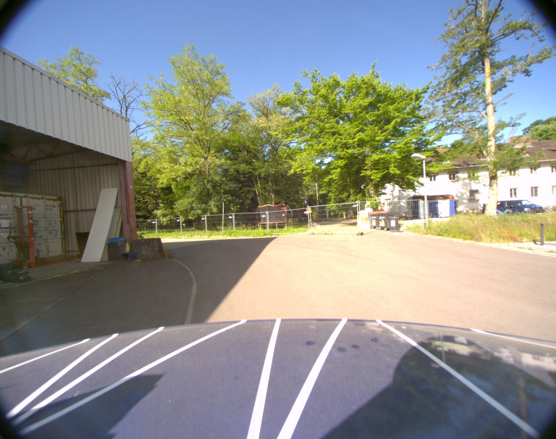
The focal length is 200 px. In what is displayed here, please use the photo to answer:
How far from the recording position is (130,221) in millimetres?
7853

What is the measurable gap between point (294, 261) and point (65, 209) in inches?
388

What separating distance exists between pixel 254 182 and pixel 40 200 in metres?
30.2

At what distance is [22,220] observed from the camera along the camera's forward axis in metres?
6.70

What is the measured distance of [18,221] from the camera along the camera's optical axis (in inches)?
259

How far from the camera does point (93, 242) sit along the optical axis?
745cm

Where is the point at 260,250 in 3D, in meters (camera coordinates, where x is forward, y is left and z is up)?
(9.20, 0.85, -1.37)

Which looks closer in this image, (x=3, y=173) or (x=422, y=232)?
(x=3, y=173)

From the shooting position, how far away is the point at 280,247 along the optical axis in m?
10.5

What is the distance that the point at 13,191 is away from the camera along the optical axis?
8163 mm

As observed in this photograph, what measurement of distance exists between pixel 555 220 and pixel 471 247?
4.39m

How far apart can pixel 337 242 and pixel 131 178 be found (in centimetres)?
1033

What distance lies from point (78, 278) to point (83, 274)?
455 mm

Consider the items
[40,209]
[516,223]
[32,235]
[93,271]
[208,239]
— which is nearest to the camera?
[93,271]

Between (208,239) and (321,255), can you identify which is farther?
(208,239)

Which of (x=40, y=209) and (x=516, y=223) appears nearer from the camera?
(x=40, y=209)

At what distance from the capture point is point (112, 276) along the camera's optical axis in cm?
592

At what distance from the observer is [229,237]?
16.3m

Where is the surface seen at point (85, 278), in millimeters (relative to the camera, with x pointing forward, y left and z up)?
(5711, 5656, -1649)

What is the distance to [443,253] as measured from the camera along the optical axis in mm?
7359

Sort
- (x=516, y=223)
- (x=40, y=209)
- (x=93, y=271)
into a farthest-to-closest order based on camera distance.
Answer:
(x=516, y=223), (x=40, y=209), (x=93, y=271)

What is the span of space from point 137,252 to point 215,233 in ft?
34.3

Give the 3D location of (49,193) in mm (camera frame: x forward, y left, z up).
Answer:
(8323, 9794, 1221)
